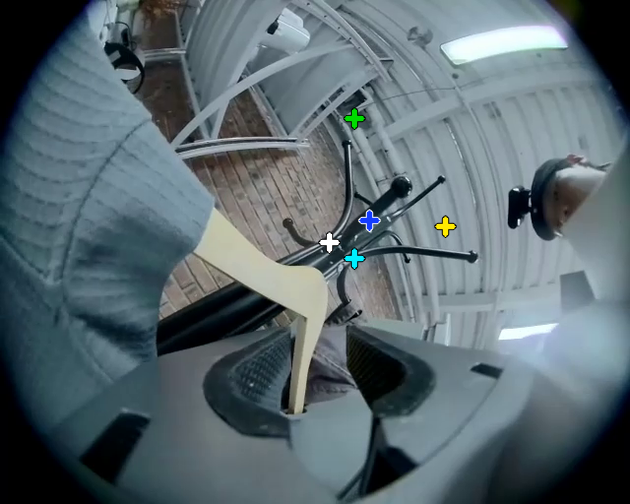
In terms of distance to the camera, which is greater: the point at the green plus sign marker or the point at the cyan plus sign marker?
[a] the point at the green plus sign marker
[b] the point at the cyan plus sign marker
a
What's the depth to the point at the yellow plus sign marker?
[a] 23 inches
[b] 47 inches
b
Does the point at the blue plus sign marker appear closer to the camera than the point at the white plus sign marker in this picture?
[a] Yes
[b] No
a
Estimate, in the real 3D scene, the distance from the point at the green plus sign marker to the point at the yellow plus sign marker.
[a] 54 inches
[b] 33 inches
a
